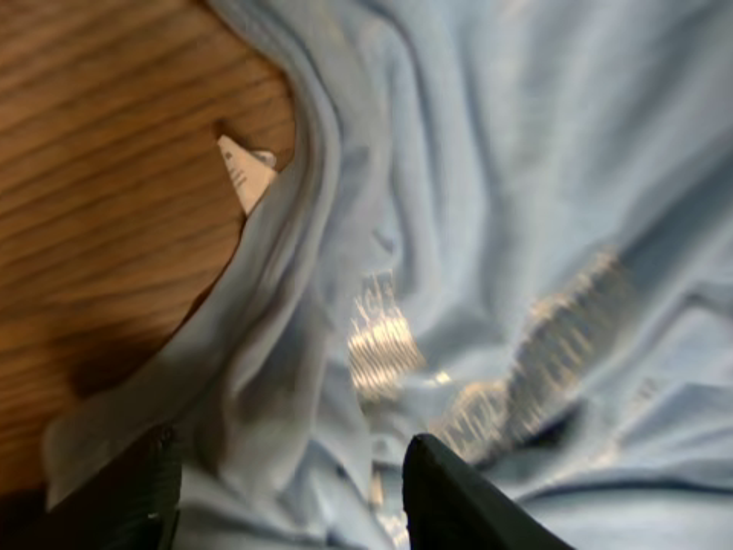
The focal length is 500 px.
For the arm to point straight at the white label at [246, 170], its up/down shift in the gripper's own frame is 3 cm up.
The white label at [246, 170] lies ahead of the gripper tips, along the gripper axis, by 9 cm.
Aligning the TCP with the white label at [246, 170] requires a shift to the left.
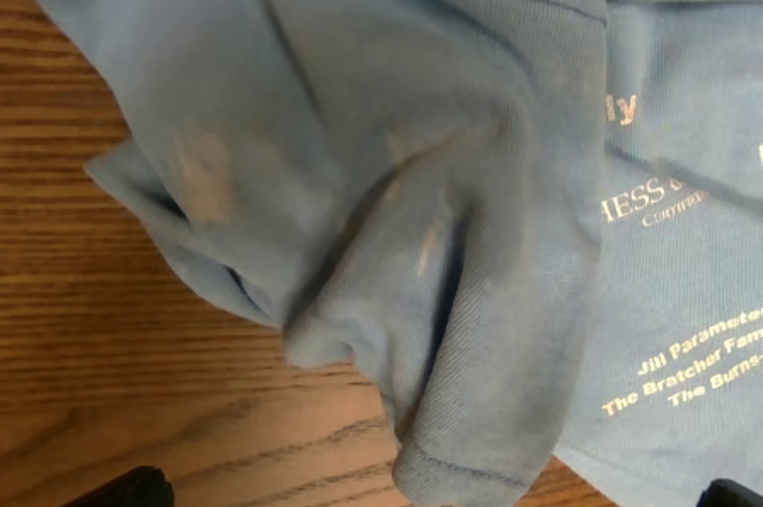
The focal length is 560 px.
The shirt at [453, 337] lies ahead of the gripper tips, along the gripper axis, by 3 cm.
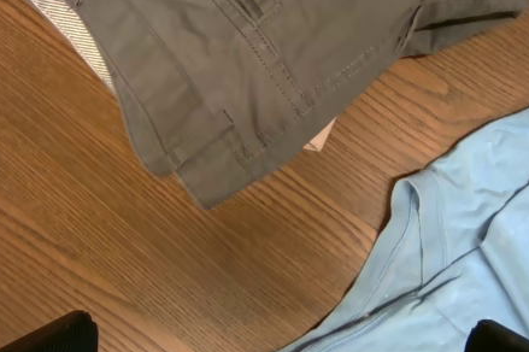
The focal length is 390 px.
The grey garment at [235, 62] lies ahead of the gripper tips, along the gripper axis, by 18 cm.
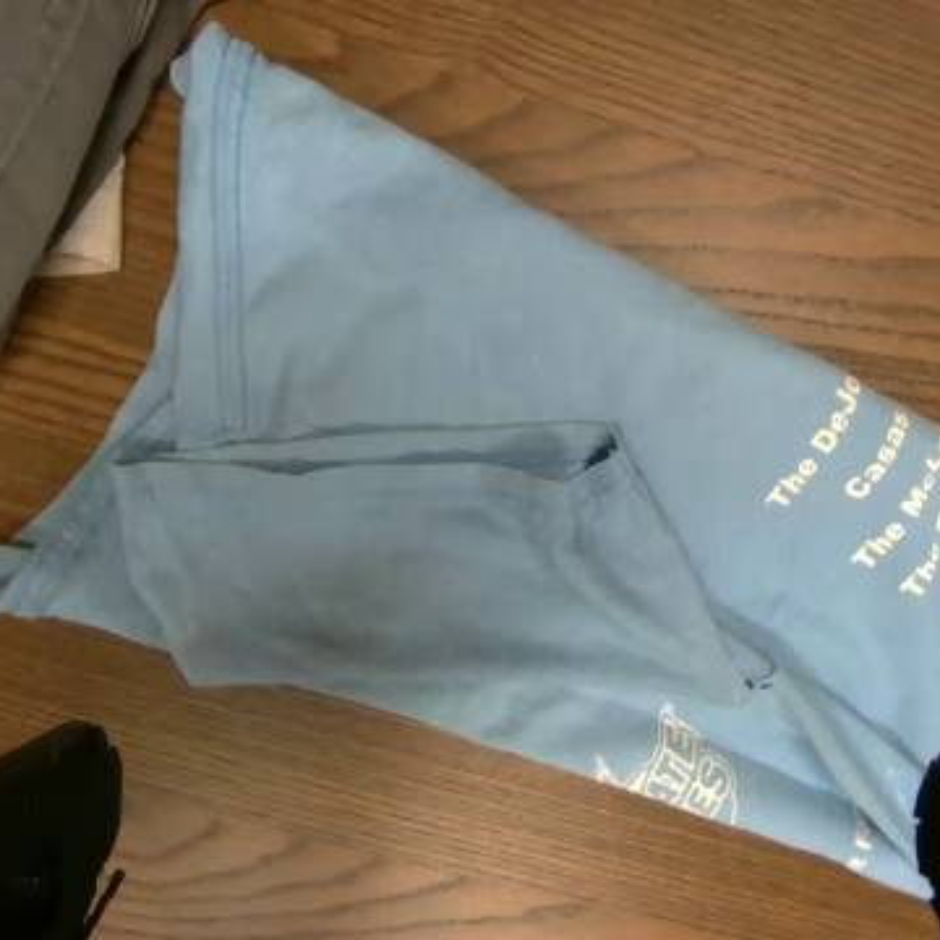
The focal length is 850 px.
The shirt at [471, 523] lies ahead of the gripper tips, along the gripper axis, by 19 cm.
